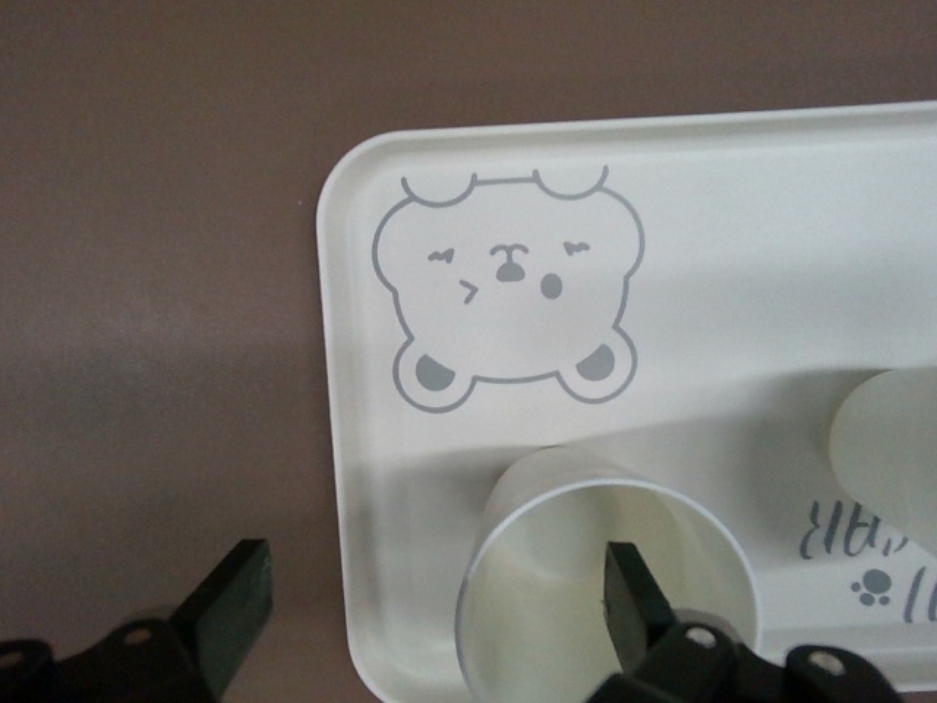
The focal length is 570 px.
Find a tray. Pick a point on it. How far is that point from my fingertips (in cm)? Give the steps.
Where the fingertips would meet: at (437, 572), depth ≈ 16.4 cm
Tray: at (665, 293), depth ≈ 21.8 cm
Forward = object depth − fingertip depth = 21.8 − 16.4 = 5.4 cm
Right of the fingertips ≈ 8.4 cm
Down from the fingertips ≈ -8.7 cm
Distance = √(forward² + right² + down²) = √(5.4² + 8.4² + (-8.7)²) = 13.2 cm
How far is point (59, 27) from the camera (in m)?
0.216
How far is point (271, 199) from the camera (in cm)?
21.9
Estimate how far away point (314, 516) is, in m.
0.226
